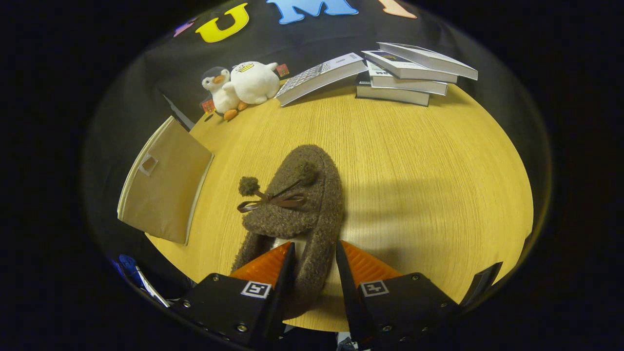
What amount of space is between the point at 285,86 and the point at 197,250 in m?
0.516

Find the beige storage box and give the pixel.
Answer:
(163,187)

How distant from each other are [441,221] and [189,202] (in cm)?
45.9

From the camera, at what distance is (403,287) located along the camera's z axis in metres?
0.057

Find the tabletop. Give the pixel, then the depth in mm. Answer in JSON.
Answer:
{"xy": [429, 195], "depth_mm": 172}

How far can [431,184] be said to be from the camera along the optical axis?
178 mm

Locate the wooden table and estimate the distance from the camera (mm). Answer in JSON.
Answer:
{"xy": [414, 170], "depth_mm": 196}

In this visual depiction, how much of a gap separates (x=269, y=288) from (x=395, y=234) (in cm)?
15.4

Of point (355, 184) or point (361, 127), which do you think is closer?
point (355, 184)

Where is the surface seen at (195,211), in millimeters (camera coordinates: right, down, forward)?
(-276, 78, 284)

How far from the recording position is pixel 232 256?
204 mm

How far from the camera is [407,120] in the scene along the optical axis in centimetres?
24.4

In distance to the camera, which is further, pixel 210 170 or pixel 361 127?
pixel 210 170

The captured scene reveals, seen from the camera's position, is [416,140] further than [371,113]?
No

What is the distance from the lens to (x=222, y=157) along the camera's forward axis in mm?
355

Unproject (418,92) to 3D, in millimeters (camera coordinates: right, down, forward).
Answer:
(202, -204, 221)

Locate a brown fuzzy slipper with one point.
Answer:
(300, 204)

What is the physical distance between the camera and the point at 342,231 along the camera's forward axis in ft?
0.606

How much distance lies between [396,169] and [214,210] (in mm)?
332

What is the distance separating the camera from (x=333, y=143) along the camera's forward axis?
265mm

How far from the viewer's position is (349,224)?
7.38 inches
